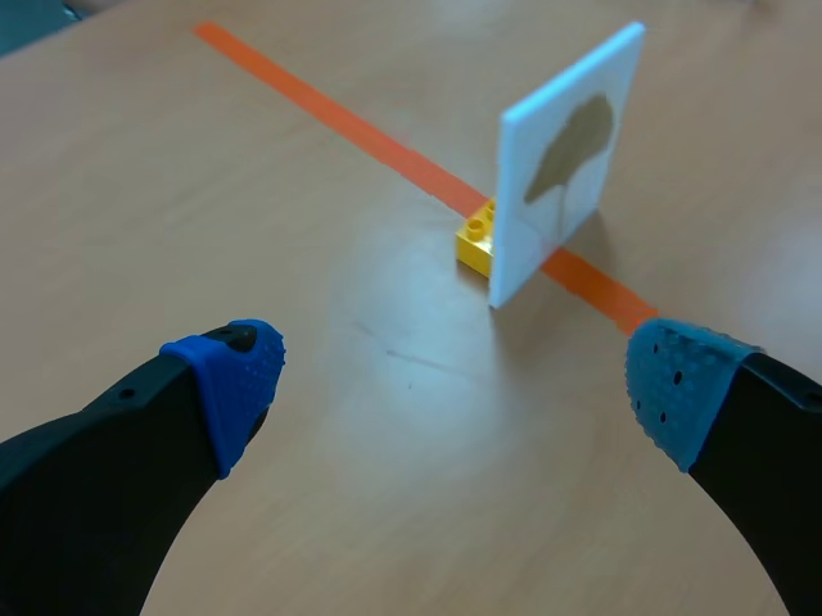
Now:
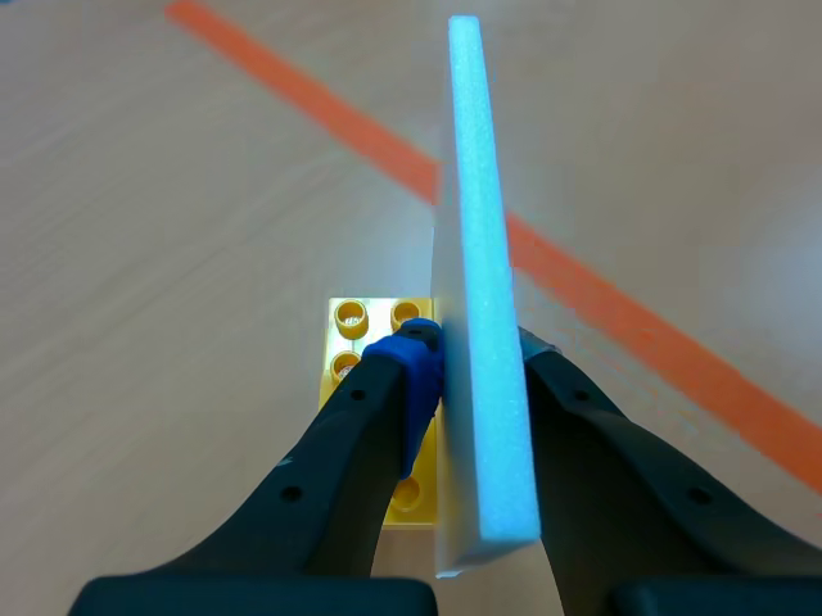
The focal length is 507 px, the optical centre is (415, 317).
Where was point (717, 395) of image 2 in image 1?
[565, 273]
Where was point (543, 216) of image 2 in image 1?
[458, 165]
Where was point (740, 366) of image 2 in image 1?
[583, 256]
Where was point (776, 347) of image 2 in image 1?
[610, 244]
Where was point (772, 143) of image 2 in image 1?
[628, 115]
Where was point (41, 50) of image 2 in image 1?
[89, 59]
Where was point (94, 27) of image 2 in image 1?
[130, 42]
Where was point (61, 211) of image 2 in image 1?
[108, 170]
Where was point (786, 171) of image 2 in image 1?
[635, 133]
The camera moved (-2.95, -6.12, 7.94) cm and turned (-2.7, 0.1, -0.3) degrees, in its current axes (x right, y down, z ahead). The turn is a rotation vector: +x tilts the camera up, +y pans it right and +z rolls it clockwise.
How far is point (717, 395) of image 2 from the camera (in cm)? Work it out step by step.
Match in image 1: (565, 273)
Lens distortion: small
With the camera's turn undone = (565, 273) rotated by (2.7, -0.1, 0.3) degrees = (565, 250)
Parallax in x = 565 − 717 = -152 px
Pixels from centre = 565 − 415 = 150 px
Depth = (focal length × move right − pixels from centre × move ahead) ÷ parallax = (507 × (-2.95) − 150 × 7.94) ÷ (-152) = (-1495.65 − 1191) ÷ (-152) = -2686.65 ÷ (-152) = 17.7 cm
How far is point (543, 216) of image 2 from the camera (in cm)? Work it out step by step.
Match in image 1: (458, 165)
Lens distortion: small
With the camera's turn undone = (458, 165) rotated by (2.7, -0.1, 0.3) degrees = (459, 139)
Parallax in x = 459 − 543 = -84 px
Pixels from centre = 459 − 415 = 44 px
Depth = (focal length × move right − pixels from centre × move ahead) ÷ parallax = (507 × (-2.95) − 44 × 7.94) ÷ (-84) = (-1495.65 − 349.36) ÷ (-84) = -1845.01 ÷ (-84) = 22.0 cm
